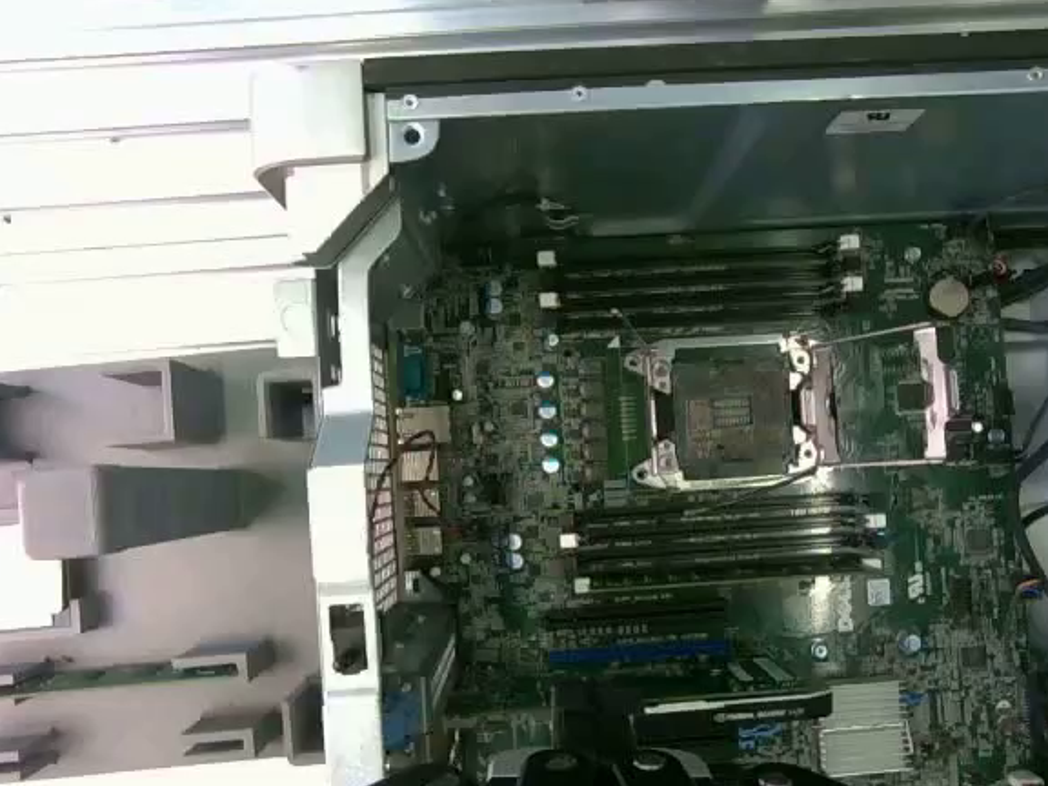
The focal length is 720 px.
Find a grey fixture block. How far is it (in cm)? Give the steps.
Location: (82, 510)
Edges: (133, 466), (138, 544)
Size in pixels = √((138 − 133)² + (544 − 466)²) = 78 px
Real size ≈ 2.7 cm
Depth = focal length × real size ÷ size in pixels = 720 × 2.7 ÷ 78 = 24.9 cm
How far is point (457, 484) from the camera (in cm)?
35.5
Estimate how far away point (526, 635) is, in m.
0.36
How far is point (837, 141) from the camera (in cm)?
26.6
